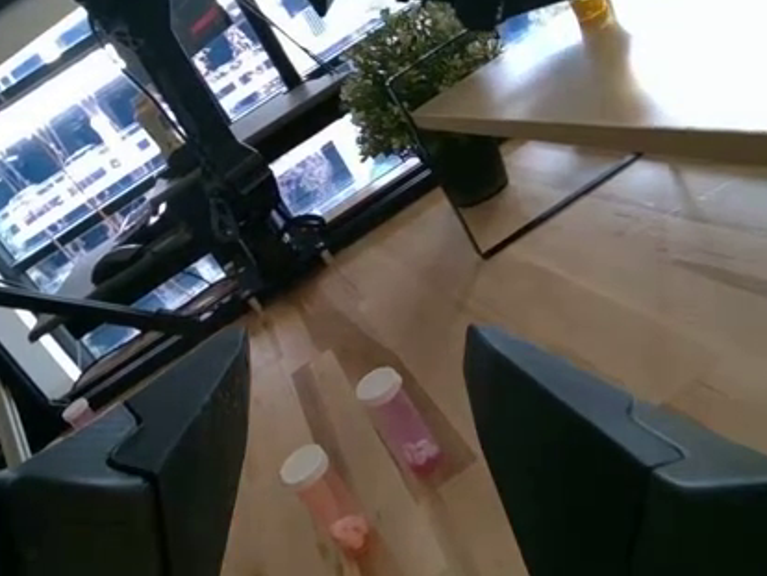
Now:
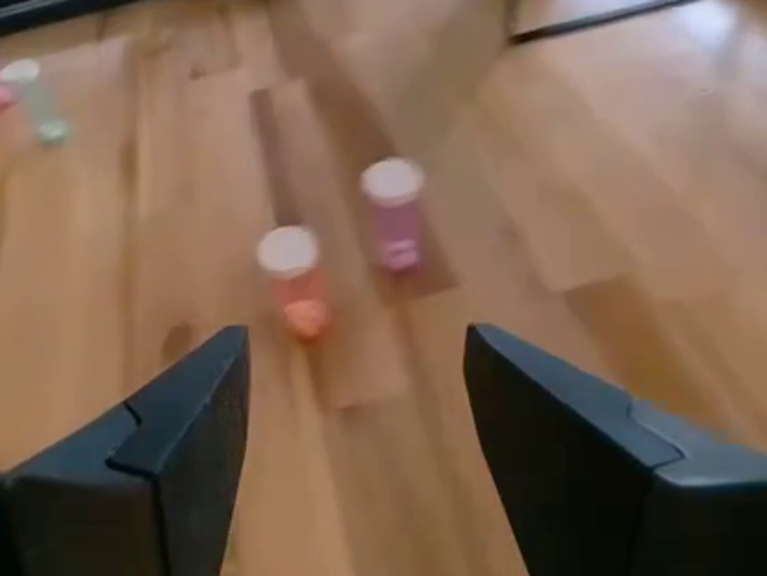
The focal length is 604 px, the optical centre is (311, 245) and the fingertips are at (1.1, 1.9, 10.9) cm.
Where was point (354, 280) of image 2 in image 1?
[388, 486]
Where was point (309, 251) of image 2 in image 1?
[320, 458]
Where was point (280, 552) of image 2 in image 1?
out of view
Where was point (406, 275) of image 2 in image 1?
[432, 466]
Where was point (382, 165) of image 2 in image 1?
[369, 376]
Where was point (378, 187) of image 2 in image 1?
[368, 393]
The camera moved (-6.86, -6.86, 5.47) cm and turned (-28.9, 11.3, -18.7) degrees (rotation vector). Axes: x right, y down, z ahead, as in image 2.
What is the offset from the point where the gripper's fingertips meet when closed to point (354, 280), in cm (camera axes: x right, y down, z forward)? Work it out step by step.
In image 1: (388, 486)
Lens distortion: small
Corrected for the turn = (388, 486) rotated by (28.9, -11.3, 18.7) degrees = (239, 166)
Parallax in x = 239 - 354 = -115 px
Pixels from centre = 239 - 311 = -72 px
Depth = (focal length · move right - pixels from centre · move ahead) / parallax = (604 · (-6.86) - (-72) · 5.47) / (-115) = (-4143.44 - (-393.84)) / (-115) = -3749.6 / (-115) = 32.6 cm
Right of the camera = (x - centre x) · depth / focal length = (354 - 311) · 32.6 / 604 = 2.3 cm
Down from the camera = (y - centre y) · depth / focal length = (280 - 245) · 32.6 / 604 = 1.9 cm
Offset = (right, down, depth) - fingertips = (2.3, 1.9, 32.6) - (1.1, 1.9, 10.9) = (1.2, 0.0, 21.7) cm
Is that point where the fingertips would close? no
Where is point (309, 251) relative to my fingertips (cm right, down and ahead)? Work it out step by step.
In image 1: (320, 458)
Lens distortion: small
Corrected for the turn = (320, 458) rotated by (28.9, -11.3, 18.7) degrees = (183, 122)
Parallax in y = 122 - 251 = -129 px
Pixels from centre = 122 - 245 = -123 px
Depth = (focal length · move down - pixels from centre · move ahead) / parallax = (604 · (-6.86) - (-123) · 5.47) / (-129) = (-4143.44 - (-672.81)) / (-129) = -3470.63 / (-129) = 26.9 cm
Right of the camera = (x - centre x) · depth / focal length = (309 - 311) · 26.9 / 604 = -0.1 cm
Down from the camera = (y - centre y) · depth / focal length = (251 - 245) · 26.9 / 604 = 0.3 cm
Offset = (right, down, depth) - fingertips = (-0.1, 0.3, 26.9) - (1.1, 1.9, 10.9) = (-1.2, -1.6, 16.0) cm
Is that point where the fingertips would close? no
